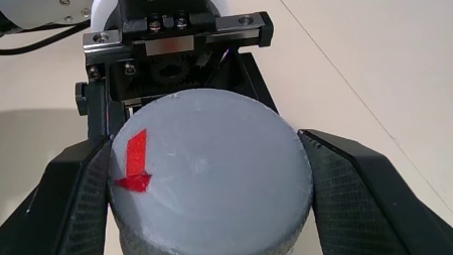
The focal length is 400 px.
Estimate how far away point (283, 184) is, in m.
0.089
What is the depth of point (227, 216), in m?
0.083
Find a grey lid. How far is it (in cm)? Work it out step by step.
Location: (220, 211)
Edges: (110, 177), (310, 193)
Apparent size = √((310 - 110)² + (193 - 177)²) = 201 px
True size ≈ 4.6 cm
Depth = focal length · true size / apparent size = 400 · 4.6 / 201 = 9.2 cm
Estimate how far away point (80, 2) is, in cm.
22.8
